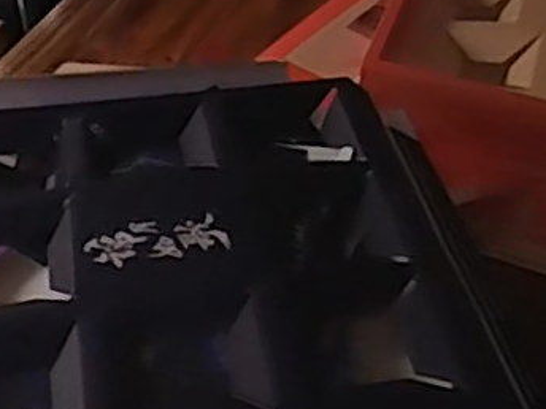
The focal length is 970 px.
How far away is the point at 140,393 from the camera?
519 millimetres

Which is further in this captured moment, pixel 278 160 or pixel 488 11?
pixel 488 11

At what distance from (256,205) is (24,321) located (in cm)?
16.6

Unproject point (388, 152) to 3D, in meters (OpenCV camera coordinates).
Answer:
(0.077, -0.034, 0.676)

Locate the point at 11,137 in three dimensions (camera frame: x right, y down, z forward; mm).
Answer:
(-198, -51, 720)

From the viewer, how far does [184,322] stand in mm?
551

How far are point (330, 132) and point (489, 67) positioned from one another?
31.0 centimetres

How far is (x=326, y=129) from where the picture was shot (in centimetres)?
71.3

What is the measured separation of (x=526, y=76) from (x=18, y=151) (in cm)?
46.5

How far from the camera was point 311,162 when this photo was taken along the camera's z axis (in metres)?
0.679

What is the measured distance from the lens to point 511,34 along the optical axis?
0.977 m

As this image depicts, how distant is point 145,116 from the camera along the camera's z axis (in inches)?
28.31

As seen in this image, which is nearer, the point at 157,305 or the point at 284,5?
the point at 157,305

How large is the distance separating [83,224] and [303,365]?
0.171 m

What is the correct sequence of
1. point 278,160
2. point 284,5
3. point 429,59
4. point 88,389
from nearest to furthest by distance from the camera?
point 88,389
point 278,160
point 429,59
point 284,5

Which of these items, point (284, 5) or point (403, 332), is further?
point (284, 5)

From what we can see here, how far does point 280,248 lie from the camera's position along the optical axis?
596mm

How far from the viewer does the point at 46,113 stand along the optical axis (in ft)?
2.374

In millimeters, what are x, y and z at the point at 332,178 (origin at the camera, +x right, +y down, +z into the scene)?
(39, -17, 659)

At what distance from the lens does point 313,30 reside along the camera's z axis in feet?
3.450

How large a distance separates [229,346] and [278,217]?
4.35 inches

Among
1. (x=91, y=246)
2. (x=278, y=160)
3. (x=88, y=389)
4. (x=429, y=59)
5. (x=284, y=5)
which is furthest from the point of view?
(x=284, y=5)

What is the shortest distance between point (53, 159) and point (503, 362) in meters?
0.356
